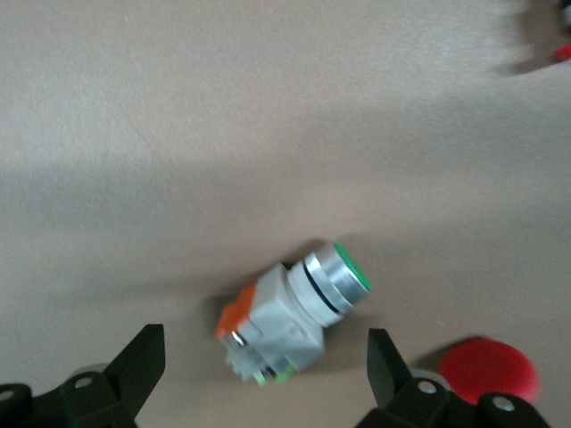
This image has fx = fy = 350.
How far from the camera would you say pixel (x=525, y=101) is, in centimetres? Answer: Around 14.0cm.
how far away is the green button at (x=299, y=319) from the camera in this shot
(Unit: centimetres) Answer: Around 13.0cm.
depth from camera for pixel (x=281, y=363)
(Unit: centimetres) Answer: Around 13.4cm.
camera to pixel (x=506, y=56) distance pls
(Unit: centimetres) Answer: Around 13.7cm.
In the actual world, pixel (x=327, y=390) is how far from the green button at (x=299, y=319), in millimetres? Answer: Around 70mm.
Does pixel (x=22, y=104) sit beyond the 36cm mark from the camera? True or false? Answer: False.
